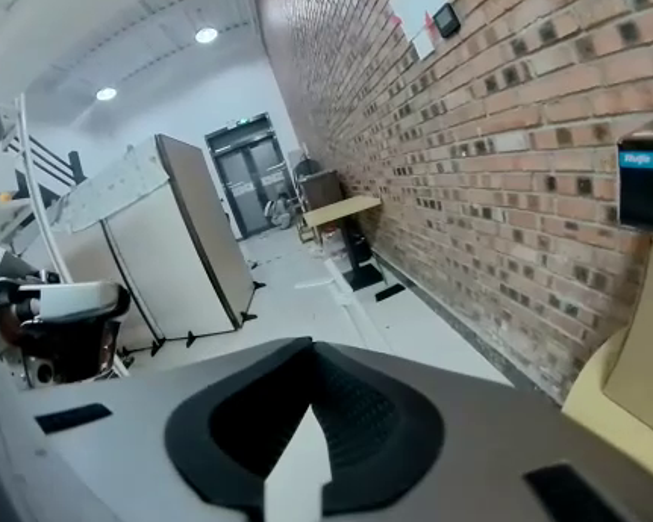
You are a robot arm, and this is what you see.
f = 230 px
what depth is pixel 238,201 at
I'd say 584.0 cm.
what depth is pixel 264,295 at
I'd say 247.3 cm.
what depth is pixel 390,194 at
I'd say 149.9 cm.
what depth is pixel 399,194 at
I'd say 136.1 cm.
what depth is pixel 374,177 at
I'd say 163.1 cm.
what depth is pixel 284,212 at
I'd say 565.5 cm.
